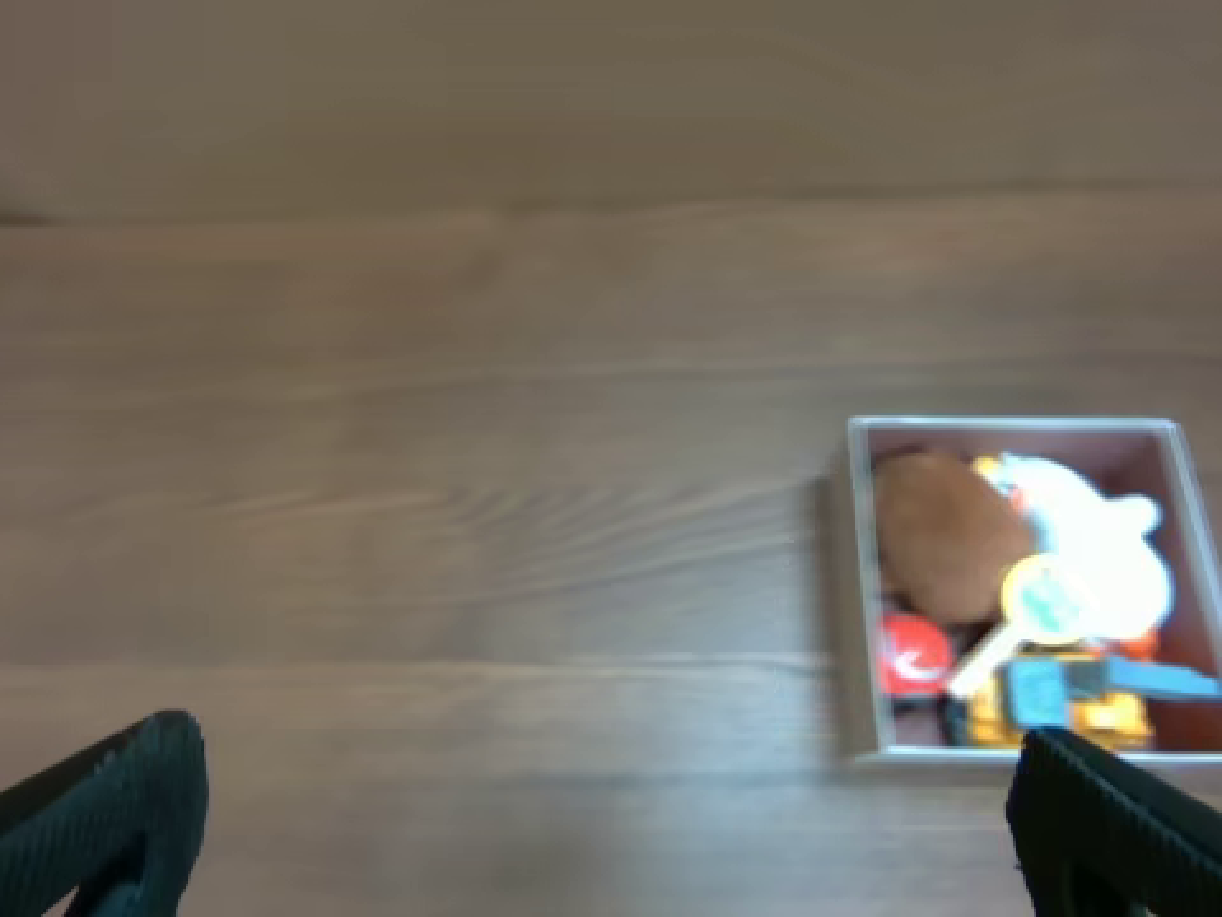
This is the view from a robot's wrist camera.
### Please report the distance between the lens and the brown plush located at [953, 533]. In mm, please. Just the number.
477

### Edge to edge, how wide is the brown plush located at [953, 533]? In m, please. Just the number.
0.093

